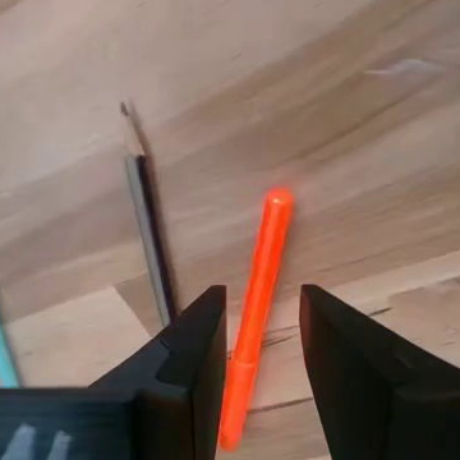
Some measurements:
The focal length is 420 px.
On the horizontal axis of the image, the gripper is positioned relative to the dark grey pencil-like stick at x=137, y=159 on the right.
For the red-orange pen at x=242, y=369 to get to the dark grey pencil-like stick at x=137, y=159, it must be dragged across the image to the left.
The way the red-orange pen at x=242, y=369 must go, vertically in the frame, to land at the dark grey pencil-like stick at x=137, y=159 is up.
